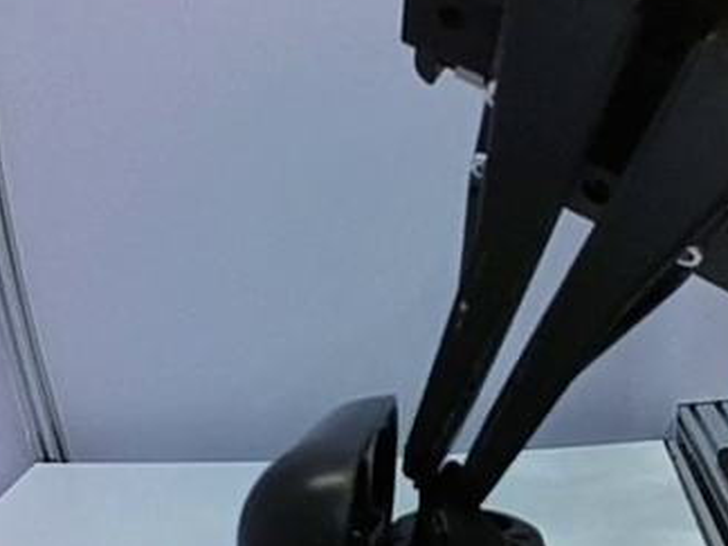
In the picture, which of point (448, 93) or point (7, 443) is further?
point (7, 443)

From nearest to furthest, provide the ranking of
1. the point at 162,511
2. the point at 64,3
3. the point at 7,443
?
1. the point at 162,511
2. the point at 64,3
3. the point at 7,443

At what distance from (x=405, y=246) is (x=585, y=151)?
659mm

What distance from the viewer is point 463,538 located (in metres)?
0.098

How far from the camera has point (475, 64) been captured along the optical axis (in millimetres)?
152

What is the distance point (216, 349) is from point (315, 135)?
0.830 feet

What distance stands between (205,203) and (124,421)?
0.282 meters

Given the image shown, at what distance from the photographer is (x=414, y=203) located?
749 mm

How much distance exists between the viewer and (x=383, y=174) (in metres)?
0.748

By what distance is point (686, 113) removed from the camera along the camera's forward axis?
97mm

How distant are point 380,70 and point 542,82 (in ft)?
2.110

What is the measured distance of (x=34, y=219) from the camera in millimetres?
823

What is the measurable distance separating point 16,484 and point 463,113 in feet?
2.050

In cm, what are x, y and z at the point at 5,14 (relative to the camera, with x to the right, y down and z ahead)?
(-40.6, -28.9, 77.0)

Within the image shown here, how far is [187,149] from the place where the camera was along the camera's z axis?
773 millimetres

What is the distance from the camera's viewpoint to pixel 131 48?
75.7 centimetres

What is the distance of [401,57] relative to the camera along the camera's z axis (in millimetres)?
717

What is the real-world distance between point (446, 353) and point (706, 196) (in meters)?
0.042

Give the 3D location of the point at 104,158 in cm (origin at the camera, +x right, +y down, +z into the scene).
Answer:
(-28.0, -12.3, 79.0)

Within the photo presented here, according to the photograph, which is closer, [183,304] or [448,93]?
[448,93]

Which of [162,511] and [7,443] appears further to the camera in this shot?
[7,443]

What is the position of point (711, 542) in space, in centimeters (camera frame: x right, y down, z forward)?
(26.9, 21.2, 53.1)

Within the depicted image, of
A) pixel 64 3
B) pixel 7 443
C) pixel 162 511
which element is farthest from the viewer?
pixel 7 443
